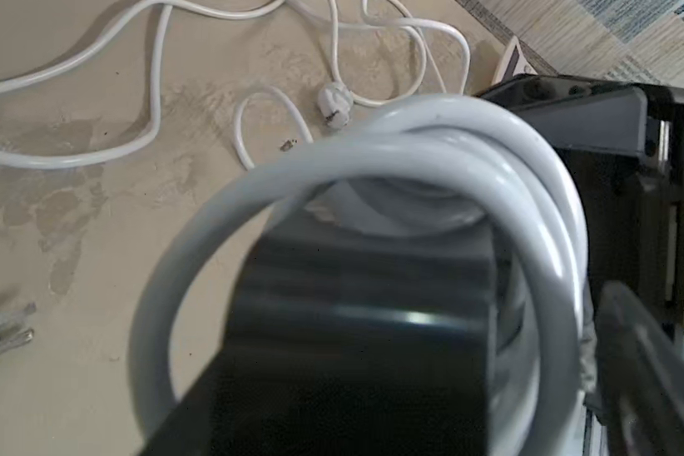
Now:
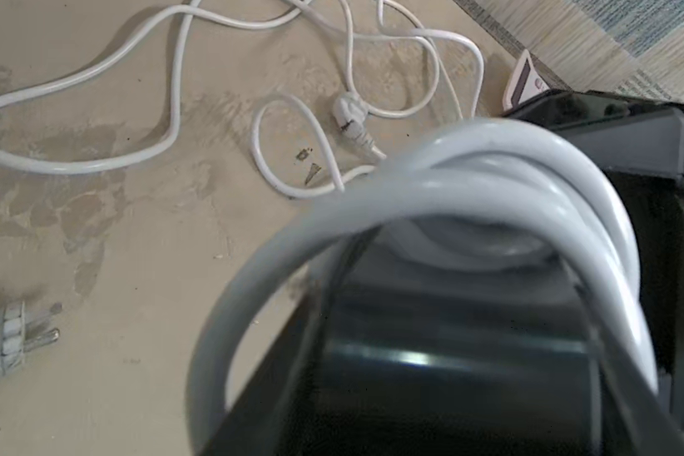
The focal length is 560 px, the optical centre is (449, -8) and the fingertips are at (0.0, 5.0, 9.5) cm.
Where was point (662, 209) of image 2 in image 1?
[626, 187]
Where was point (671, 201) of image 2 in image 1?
[633, 179]
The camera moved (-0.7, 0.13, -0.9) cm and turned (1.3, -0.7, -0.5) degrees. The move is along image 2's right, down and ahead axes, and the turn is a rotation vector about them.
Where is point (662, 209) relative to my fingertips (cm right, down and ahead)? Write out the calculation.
In image 1: (626, 187)
Lens distortion: small, but non-square pixels can throw off triangulation
Estimated depth ≈ 19.9 cm
Right of the camera ≈ 7.6 cm
Down from the camera ≈ 7.2 cm
From the fingertips = (right, down, depth) - fingertips = (7.6, 7.2, 19.9) - (0.0, 5.0, 9.5) = (7.6, 2.2, 10.4) cm
If I closed now, would that point be between the fingertips? no
